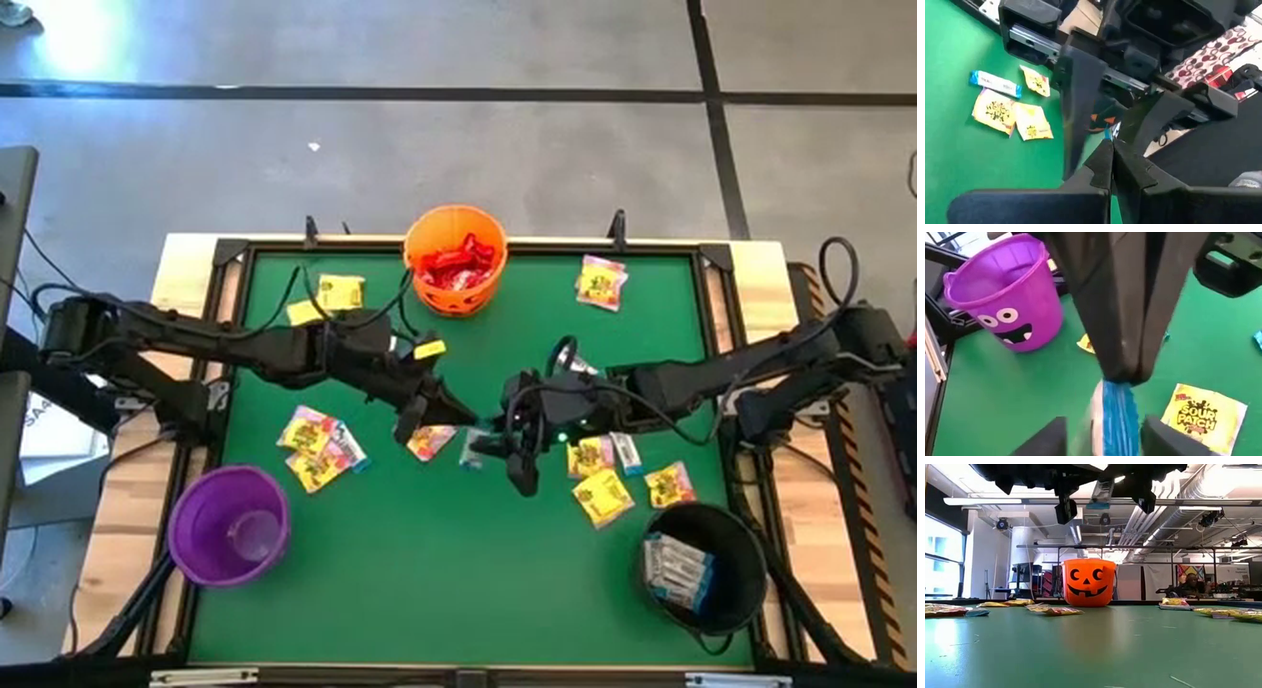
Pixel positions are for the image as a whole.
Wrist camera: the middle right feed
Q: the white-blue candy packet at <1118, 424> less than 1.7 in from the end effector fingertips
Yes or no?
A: yes
